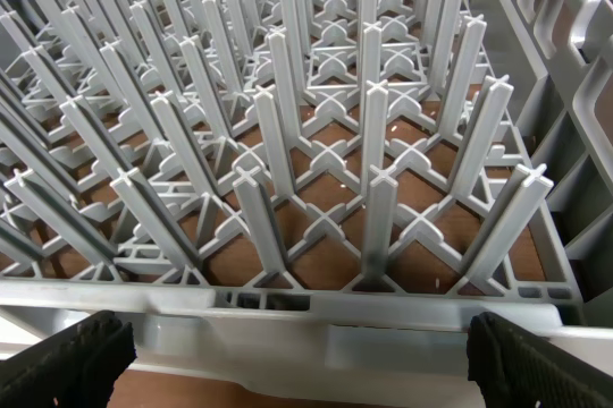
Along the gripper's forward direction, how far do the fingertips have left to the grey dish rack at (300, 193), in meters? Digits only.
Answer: 0.154
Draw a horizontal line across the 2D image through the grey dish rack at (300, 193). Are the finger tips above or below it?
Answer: below
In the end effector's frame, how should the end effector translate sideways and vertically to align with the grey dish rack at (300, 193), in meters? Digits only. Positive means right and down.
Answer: 0.006, 0.030
